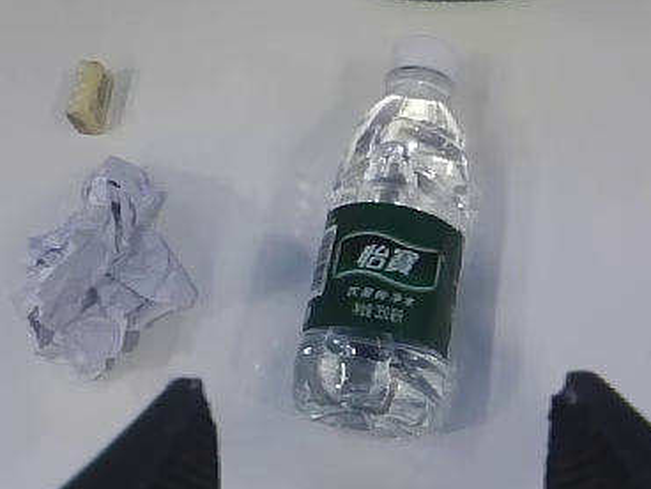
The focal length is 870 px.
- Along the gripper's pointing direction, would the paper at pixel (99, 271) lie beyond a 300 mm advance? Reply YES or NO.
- NO
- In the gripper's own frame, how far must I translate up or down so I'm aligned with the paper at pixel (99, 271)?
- Down by 100 mm
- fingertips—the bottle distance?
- Roughly 219 mm
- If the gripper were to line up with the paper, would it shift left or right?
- Left
